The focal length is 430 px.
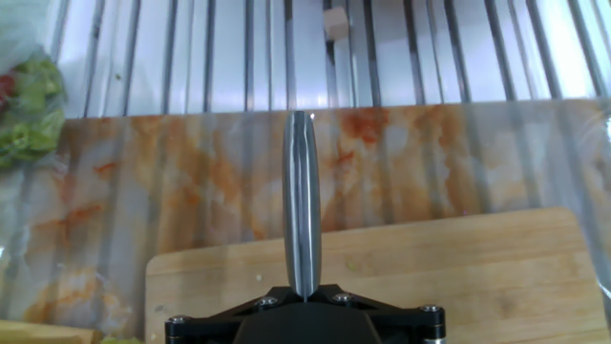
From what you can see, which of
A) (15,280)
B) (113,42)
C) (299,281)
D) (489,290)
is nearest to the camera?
(299,281)

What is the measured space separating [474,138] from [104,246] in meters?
0.336

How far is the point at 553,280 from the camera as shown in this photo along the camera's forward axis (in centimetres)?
32.3

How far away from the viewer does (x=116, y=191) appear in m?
0.388

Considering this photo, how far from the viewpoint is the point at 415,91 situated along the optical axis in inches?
15.94

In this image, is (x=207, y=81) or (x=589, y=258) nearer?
(x=589, y=258)

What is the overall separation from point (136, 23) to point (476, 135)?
35.8cm

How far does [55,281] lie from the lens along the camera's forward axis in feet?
1.194

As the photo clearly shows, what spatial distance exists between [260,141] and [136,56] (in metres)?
0.163

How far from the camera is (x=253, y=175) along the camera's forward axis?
38.5 cm

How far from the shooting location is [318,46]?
429 mm

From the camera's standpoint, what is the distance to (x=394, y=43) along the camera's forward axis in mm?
425

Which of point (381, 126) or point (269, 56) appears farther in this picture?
point (269, 56)

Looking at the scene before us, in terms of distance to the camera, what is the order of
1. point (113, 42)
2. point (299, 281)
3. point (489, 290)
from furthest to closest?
point (113, 42) > point (489, 290) > point (299, 281)

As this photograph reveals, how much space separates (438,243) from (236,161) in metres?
0.188

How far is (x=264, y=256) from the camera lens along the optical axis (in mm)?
343

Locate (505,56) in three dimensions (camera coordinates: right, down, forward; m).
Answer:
(0.186, -0.115, 0.411)

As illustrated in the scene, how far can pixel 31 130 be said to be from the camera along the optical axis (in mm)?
381

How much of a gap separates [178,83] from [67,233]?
16.9 cm

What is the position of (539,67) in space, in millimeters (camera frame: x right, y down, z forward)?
(215, -103, 404)

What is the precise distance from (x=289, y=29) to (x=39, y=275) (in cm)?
32.1

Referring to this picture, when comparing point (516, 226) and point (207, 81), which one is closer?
point (516, 226)

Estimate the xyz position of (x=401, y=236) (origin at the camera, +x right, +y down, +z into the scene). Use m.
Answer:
(0.073, 0.046, 0.341)
